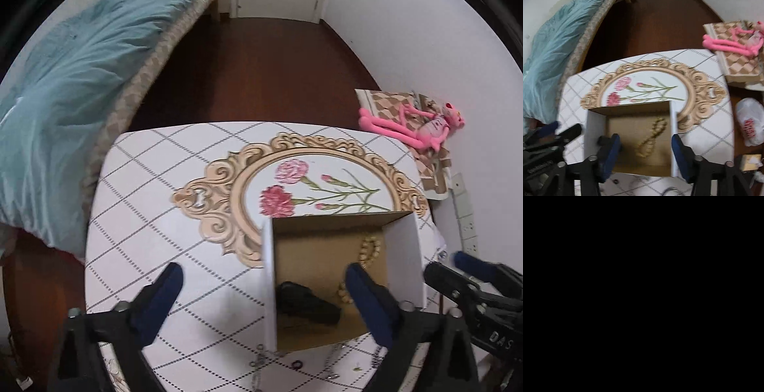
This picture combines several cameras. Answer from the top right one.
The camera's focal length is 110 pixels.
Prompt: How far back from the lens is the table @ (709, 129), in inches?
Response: 7.6

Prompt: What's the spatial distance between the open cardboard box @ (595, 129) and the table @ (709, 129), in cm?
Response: 24.9

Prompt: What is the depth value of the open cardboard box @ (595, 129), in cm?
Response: 23.1

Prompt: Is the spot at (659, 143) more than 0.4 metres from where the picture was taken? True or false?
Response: False.

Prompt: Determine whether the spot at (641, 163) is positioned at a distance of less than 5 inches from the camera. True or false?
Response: False.

